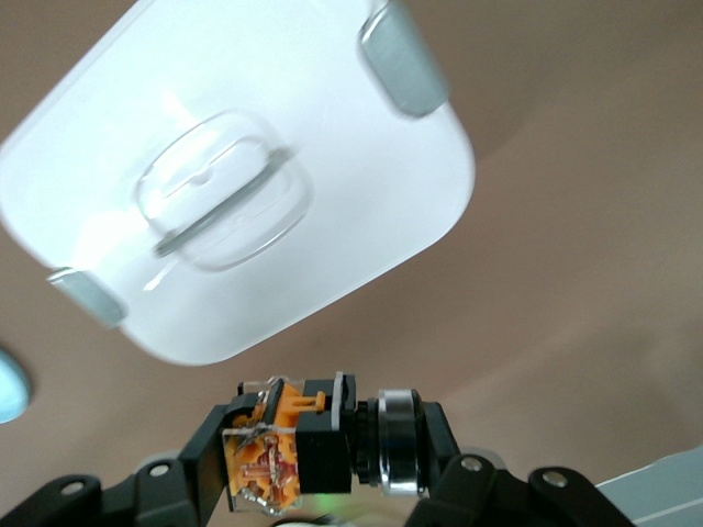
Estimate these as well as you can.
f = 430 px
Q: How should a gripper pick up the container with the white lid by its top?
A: Make sure the side clips are fastened, then lift it level by the handle on the lid.
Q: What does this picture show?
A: A black gripper holds a black and orange part with a shiny metal ring, above a brownish surface with a white-lidded container on it.
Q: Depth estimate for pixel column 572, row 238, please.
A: 47.6 cm
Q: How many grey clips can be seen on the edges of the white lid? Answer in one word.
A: Two
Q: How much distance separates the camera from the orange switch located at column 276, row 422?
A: 13.5 cm
